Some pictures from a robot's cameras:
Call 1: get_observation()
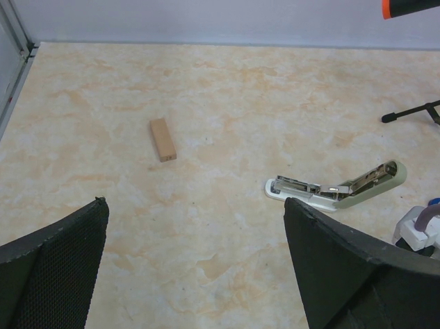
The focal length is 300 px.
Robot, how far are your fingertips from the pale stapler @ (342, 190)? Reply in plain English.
The pale stapler @ (342, 190) is 314 mm away.
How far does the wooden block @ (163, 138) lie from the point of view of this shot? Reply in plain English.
That's 471 mm.
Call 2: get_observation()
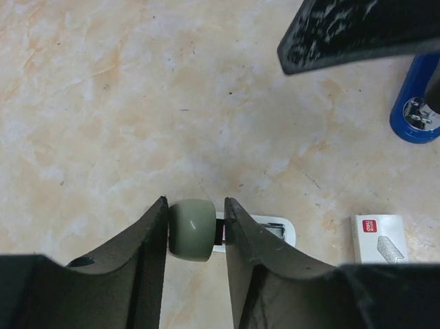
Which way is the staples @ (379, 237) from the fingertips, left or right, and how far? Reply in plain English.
Approximately 124 mm right.
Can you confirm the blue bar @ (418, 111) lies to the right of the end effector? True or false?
true
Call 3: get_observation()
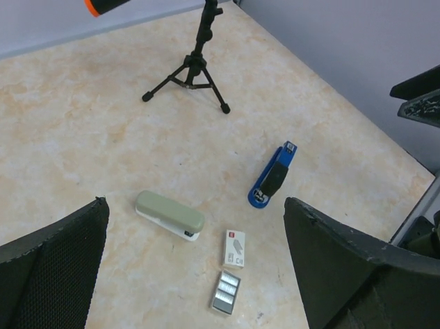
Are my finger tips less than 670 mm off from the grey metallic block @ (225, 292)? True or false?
true
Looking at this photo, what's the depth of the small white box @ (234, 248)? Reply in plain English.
Somewhere near 455 mm.
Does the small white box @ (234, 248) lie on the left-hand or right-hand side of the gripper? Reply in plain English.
The small white box @ (234, 248)? right.
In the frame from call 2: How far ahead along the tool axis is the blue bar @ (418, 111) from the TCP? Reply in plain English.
Looks like 97 mm.
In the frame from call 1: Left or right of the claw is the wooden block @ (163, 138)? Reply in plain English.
The wooden block @ (163, 138)? left.
